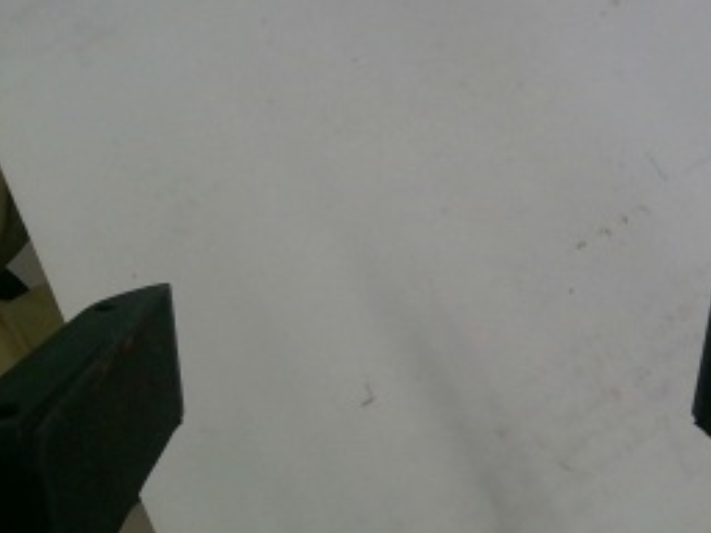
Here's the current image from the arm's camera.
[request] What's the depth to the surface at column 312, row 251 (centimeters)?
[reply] 25.8
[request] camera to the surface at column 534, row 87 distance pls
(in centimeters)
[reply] 26.0
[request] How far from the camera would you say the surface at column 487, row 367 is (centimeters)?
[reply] 24.1
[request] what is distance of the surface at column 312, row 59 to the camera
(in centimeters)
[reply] 27.5
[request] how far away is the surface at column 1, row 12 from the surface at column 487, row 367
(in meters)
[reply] 0.285
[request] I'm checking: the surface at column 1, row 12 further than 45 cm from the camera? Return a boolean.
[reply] False
